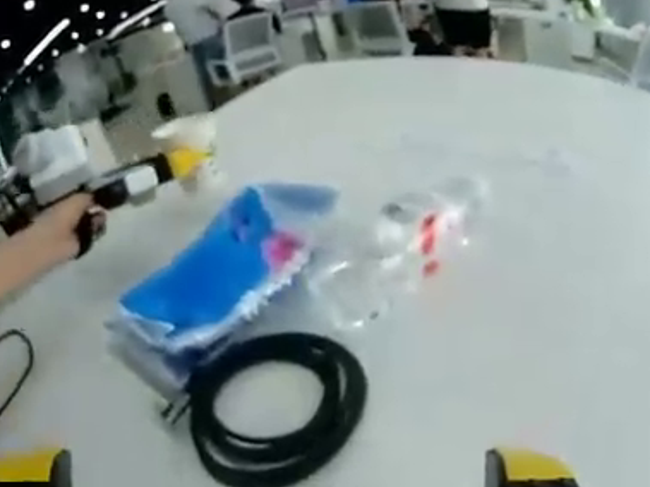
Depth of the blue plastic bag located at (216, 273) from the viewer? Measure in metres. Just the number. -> 0.258
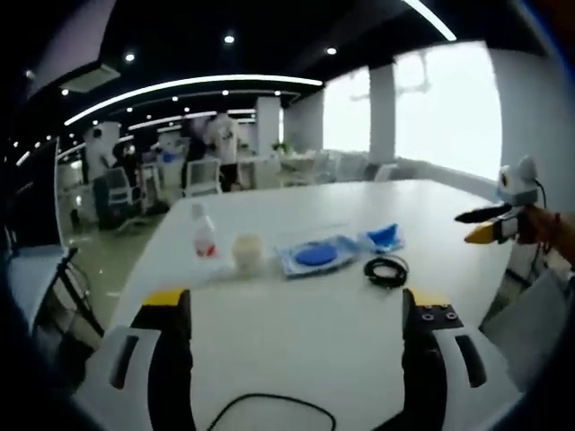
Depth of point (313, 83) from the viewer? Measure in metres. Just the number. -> 3.778
